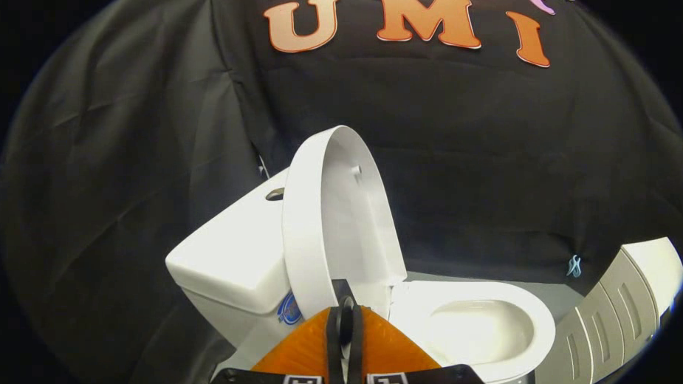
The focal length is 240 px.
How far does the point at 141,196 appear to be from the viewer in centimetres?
59.3

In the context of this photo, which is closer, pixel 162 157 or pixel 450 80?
pixel 162 157

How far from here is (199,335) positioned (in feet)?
2.147

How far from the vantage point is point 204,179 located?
0.814 meters

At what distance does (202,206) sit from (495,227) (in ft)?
4.147

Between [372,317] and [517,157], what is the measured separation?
1014 millimetres

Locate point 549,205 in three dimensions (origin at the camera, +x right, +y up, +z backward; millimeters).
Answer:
(963, -39, -812)

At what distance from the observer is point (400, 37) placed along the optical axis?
72.7 centimetres

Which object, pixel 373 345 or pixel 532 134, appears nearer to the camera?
pixel 373 345

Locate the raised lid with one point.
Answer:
[339,219]

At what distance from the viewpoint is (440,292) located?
50.2cm

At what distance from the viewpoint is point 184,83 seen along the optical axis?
2.311 ft

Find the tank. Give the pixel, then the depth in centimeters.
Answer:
[232,257], 18.8 centimeters

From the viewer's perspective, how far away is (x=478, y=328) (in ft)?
1.504

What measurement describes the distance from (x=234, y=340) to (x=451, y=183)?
96.8 cm

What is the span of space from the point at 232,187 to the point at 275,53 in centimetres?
70.6

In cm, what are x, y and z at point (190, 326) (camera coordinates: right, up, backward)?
(-58.1, -56.2, -64.2)

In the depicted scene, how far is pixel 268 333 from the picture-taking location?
18.2cm

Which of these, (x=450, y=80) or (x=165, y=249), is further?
(x=450, y=80)
